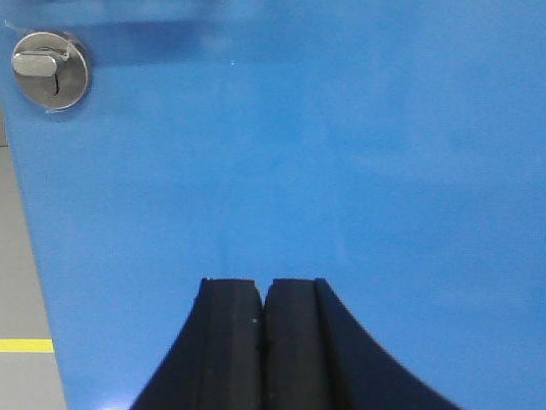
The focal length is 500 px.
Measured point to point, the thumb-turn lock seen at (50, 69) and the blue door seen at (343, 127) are twenty centimetres apart.
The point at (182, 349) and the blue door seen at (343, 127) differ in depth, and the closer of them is the point at (182, 349).
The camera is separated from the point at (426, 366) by forty-six centimetres.
